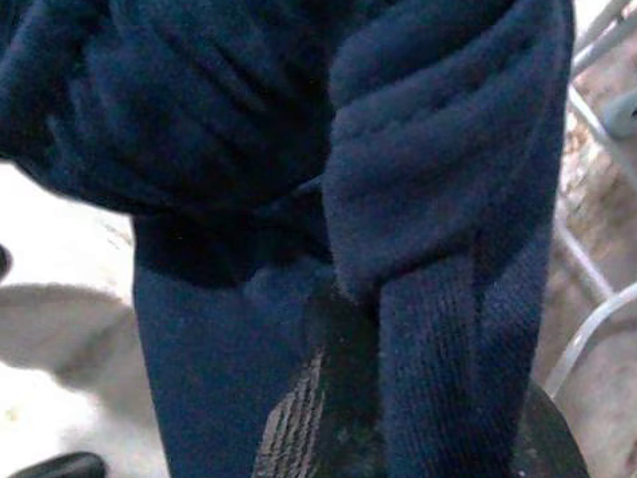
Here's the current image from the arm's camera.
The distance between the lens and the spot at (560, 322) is 856 millimetres.
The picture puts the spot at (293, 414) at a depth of 63 millimetres.
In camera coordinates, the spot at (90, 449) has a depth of 657 millimetres.
